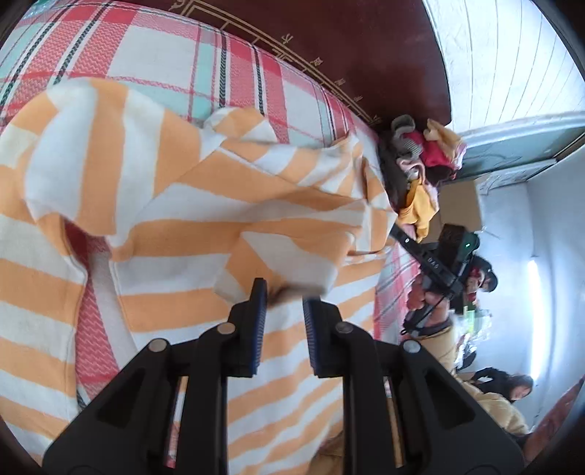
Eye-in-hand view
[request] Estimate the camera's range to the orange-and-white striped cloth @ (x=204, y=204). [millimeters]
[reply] 138mm.
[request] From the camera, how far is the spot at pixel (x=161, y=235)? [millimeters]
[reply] 117mm.
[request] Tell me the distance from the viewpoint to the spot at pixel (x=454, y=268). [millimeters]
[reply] 271mm.
